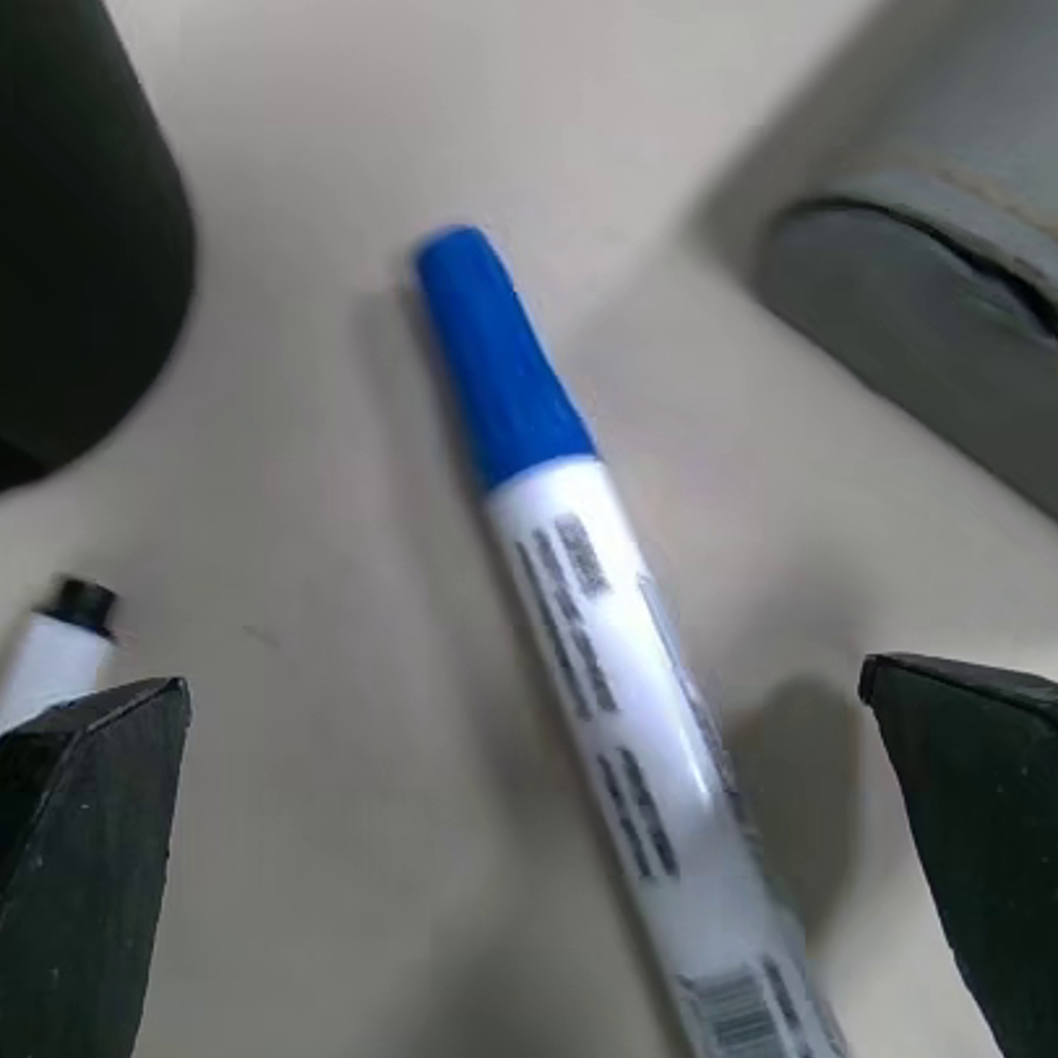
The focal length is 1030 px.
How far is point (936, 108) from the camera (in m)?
0.10
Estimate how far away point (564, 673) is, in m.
0.11
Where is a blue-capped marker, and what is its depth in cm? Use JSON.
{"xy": [618, 746], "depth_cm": 10.4}
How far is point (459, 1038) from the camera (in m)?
0.11
